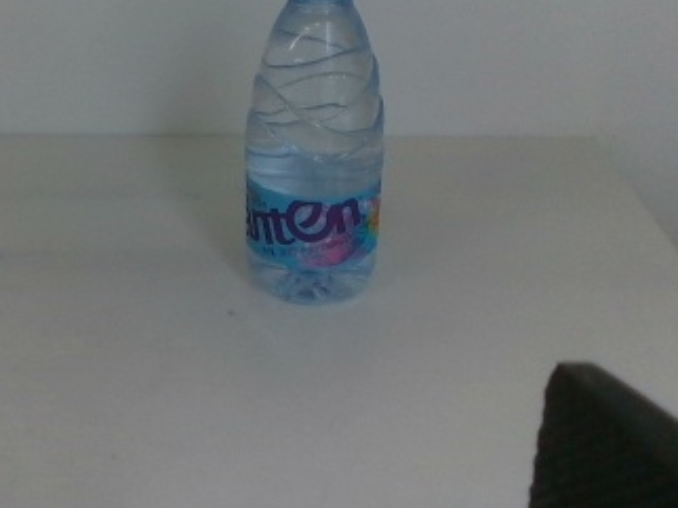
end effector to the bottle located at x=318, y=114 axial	305 millimetres
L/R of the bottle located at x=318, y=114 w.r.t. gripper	Right
